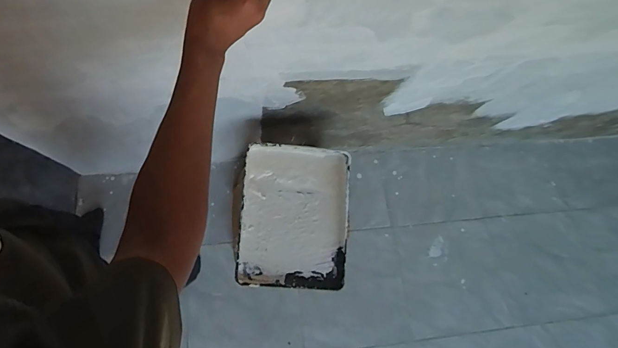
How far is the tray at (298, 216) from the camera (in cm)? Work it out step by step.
Edges: (291, 145), (291, 287)
Actual span ≈ 37.5 cm
Span in pixels = 287 - 145 = 142 px
Focal length ≈ 360 px
Depth = focal length · actual span / span in pixels = 360 · 37.5 / 142 = 95.1 cm
